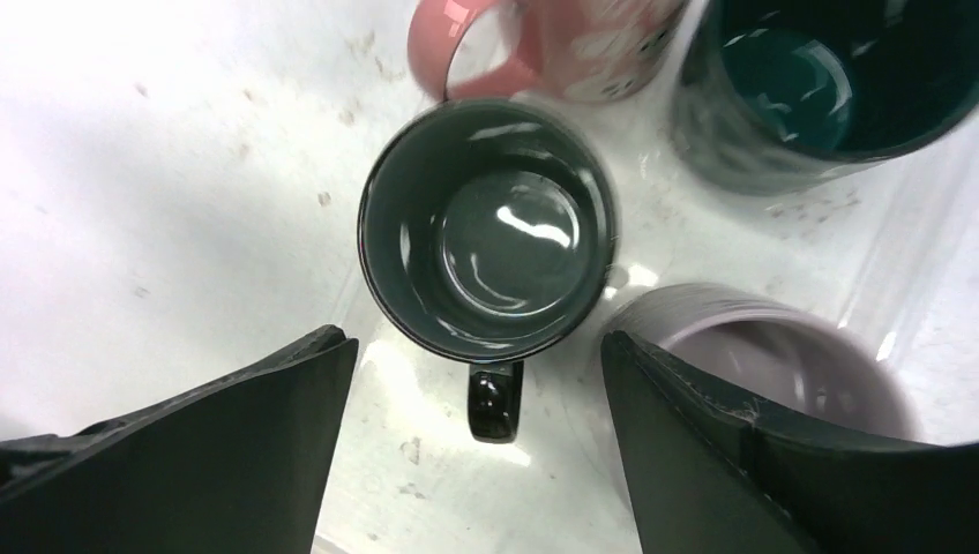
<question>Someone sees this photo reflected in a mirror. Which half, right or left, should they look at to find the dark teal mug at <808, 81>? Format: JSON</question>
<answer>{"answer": "left"}</answer>
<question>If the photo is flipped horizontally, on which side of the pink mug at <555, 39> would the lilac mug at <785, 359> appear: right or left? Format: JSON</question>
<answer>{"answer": "left"}</answer>
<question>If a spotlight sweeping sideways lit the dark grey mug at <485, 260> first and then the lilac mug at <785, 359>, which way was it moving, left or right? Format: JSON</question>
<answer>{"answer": "right"}</answer>
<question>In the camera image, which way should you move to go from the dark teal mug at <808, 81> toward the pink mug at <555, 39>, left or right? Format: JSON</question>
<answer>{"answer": "left"}</answer>
